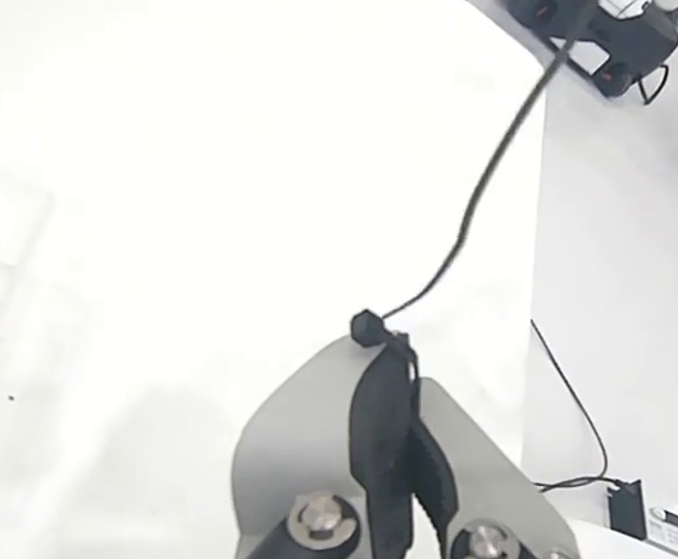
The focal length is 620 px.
### What is the distance between the camera and the spot at (412,235) in cm? Round it. Reply in plain English.
Looks like 37cm.

### Please report the distance between the lens and the spot at (661,295). Measure in cm. Round it. Reply in plain English.
Depth: 190cm.

### quick check: the spot at (359,69) or the spot at (503,485) closer to cam? Reply in plain English.
The spot at (503,485).

### Work out how far the spot at (39,395) is from the camera's viewpoint. Measure in cm. Round it. Reply in plain English.
About 22cm from the camera.

### Hey, which is nearer the camera, the spot at (596,391) or the spot at (165,499)? Reply in plain English.
The spot at (165,499) is nearer.

### How far off is the spot at (596,391) from the spot at (503,485) in cm? Round it. Reply in plain English.
~154cm

